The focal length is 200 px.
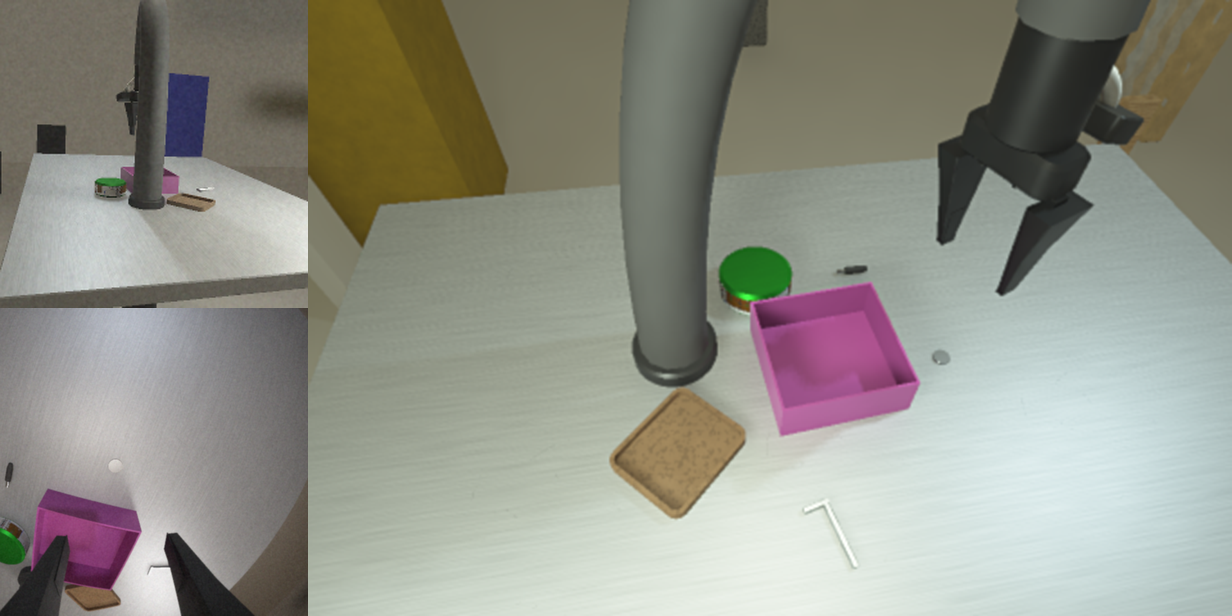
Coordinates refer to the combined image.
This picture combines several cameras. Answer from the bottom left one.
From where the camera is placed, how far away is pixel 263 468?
324mm

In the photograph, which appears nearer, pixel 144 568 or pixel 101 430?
pixel 101 430

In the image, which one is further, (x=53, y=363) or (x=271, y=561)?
(x=271, y=561)

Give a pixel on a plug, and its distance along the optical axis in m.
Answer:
[8,474], 0.213 m

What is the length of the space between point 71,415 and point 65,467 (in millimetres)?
69

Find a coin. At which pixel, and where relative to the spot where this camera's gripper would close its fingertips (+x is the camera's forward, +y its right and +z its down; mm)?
(115, 465), offset (129, -27, -50)

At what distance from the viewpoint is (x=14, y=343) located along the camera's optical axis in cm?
17.0

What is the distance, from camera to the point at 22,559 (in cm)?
23.3

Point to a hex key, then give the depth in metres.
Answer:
[156,567], 0.334 metres

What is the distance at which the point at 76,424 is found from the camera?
0.742 ft

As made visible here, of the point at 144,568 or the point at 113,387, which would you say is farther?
the point at 144,568

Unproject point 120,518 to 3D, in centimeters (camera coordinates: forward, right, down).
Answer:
(25.1, -4.3, 7.4)

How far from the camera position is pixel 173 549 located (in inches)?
4.51

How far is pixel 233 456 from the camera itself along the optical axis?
0.974 feet

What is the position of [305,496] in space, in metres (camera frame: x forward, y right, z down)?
(1.719, 1.692, 0.356)

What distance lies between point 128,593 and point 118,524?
23.4 centimetres

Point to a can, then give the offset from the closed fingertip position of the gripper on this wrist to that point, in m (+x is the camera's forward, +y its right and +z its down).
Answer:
(5,541), offset (0.091, -0.191, 0.066)

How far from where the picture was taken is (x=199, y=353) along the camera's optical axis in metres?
0.234

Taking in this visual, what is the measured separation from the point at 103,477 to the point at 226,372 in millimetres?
228

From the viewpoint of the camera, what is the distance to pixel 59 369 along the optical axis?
199 millimetres

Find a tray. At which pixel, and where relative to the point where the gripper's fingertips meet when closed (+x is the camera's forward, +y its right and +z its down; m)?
(86, 539), offset (0.156, -0.078, 0.068)

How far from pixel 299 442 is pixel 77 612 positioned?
0.618 metres
